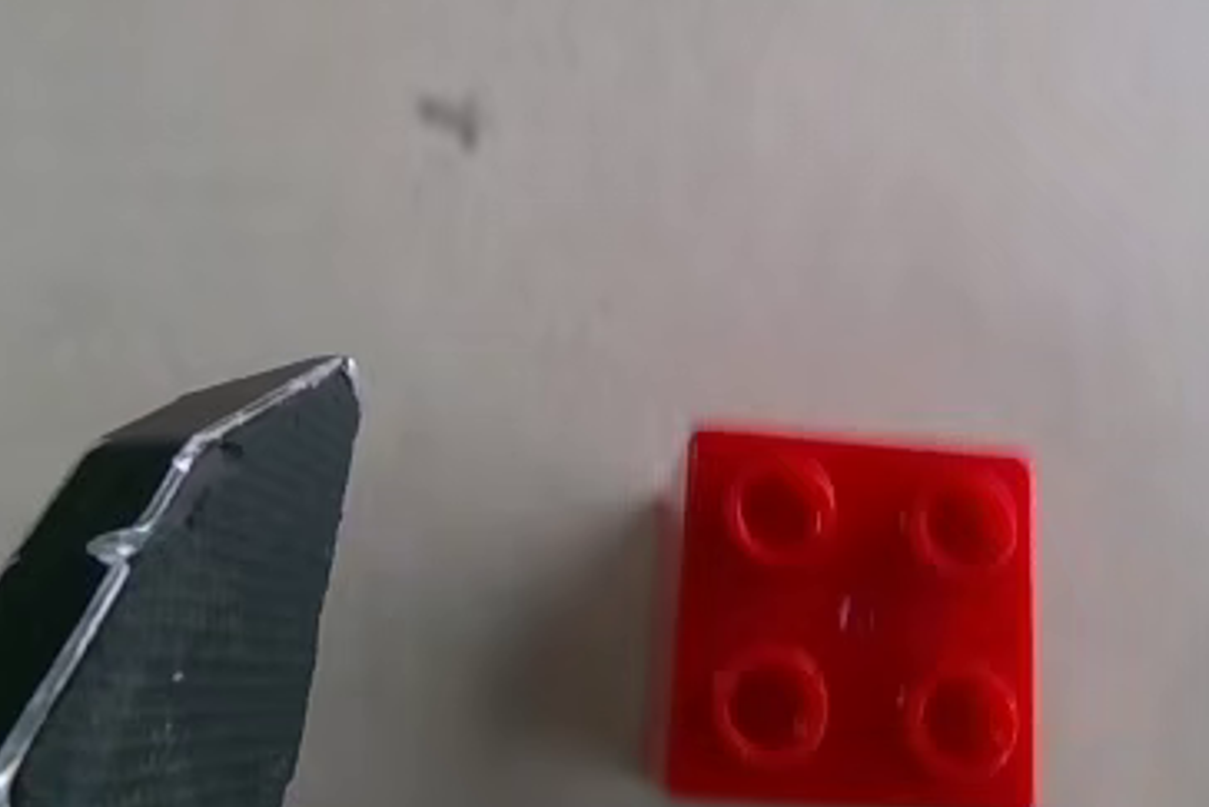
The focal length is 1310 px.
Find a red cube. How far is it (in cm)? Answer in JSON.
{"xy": [851, 619], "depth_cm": 11.1}
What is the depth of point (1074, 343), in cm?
15.7
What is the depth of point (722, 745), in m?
0.106
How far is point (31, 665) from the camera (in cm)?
6.1
